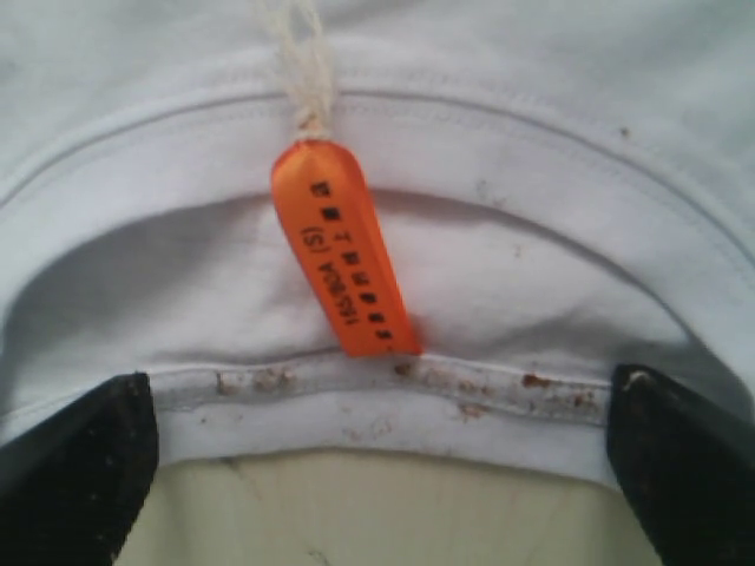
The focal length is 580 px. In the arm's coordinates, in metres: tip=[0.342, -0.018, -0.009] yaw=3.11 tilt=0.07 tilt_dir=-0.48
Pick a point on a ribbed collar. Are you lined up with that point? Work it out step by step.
Ribbed collar: at (389, 407)
Where the gripper would land: (385, 390)
Offset right in the picture ≈ 0.001 m
Offset up in the picture ≈ -0.005 m
Picture right, in the arm's axes = (cos(yaw), sin(yaw)) = (cos(3.11), sin(3.11)) = (-1.000, 0.032)
Picture up, in the arm's axes = (-sin(yaw), cos(yaw)) = (-0.032, -1.000)
Move = offset right · picture right + offset up · picture up = 0.001 · (-1.000, 0.032) + (-0.005) · (-0.032, -1.000) = (-0.001, 0.005) m
Target = tip + move = (0.342, -0.018) + (-0.001, 0.005) = (0.341, -0.013) m
Distance to move = √((-0.001)² + 0.005²) = 0.005 m
Lined up (within 0.02 m)? 0.005 < 0.02, so yes
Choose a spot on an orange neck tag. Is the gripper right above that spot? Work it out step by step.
Orange neck tag: at (343, 252)
Where the gripper would land: (385, 390)
Offset right in the picture ≈ -0.006 m
Offset up in the picture ≈ 0.037 m
Picture right, in the arm's axes = (cos(yaw), sin(yaw)) = (cos(3.11), sin(3.11)) = (-1.000, 0.032)
Picture up, in the arm's axes = (-sin(yaw), cos(yaw)) = (-0.032, -1.000)
Move = offset right · picture right + offset up · picture up = -0.006 · (-1.000, 0.032) + 0.037 · (-0.032, -1.000) = (0.005, -0.037) m
Target = tip + move = (0.342, -0.018) + (0.005, -0.037) = (0.347, -0.055) m
Distance to move = √(0.005² + (-0.037)²) = 0.037 m
Lined up (within 0.02 m)? 0.037 ≥ 0.02, so no
